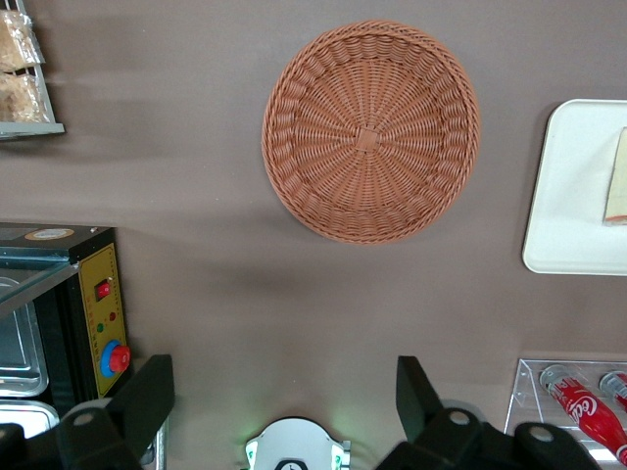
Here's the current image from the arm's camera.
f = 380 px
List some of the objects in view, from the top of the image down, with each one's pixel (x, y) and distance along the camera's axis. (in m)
1. packaged bread: [21, 101]; 0.520 m
2. round wicker basket: [370, 132]; 0.552 m
3. white rectangular tray: [566, 233]; 0.599 m
4. black toaster oven: [64, 345]; 0.511 m
5. metal tray: [23, 368]; 0.530 m
6. clear plastic tray: [529, 401]; 0.693 m
7. red soda bottle: [586, 410]; 0.580 m
8. metal tray: [35, 418]; 0.542 m

